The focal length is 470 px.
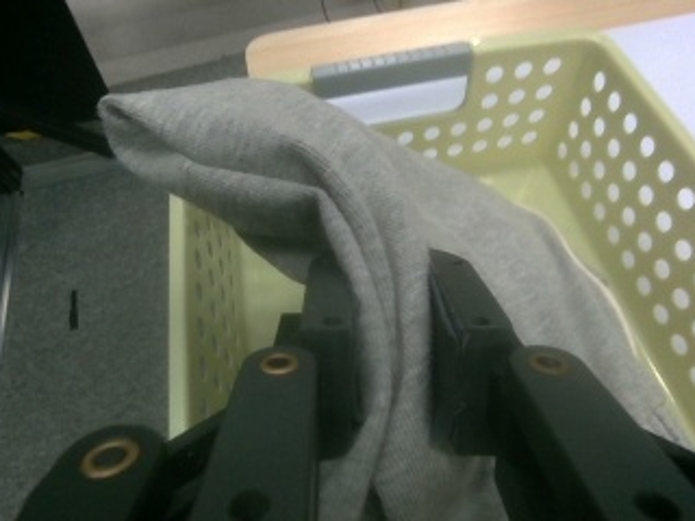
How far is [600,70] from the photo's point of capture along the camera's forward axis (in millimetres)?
228

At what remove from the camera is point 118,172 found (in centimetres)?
117.7

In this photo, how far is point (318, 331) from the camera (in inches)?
3.01

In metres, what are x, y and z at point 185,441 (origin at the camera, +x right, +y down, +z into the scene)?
(-0.023, 0.026, 0.066)

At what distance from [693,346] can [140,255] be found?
1057mm

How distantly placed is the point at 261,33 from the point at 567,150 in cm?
139.2

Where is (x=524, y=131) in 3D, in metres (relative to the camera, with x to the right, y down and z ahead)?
(0.101, -0.074, 0.271)

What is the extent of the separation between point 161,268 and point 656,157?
0.997m

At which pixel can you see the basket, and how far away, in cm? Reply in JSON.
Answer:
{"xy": [639, 185], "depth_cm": 21.5}

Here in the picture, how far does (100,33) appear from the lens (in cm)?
148.2

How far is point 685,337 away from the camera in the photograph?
20.1 cm

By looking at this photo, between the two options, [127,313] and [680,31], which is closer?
[680,31]

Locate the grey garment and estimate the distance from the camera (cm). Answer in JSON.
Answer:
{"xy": [392, 261], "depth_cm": 9.6}

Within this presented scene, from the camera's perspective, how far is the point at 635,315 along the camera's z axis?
9.02 inches

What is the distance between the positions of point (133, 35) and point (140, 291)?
93.1cm

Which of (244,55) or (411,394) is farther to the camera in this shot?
(244,55)

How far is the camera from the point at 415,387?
0.088m

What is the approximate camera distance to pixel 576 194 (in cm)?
26.2

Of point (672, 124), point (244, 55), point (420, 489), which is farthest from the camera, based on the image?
point (244, 55)
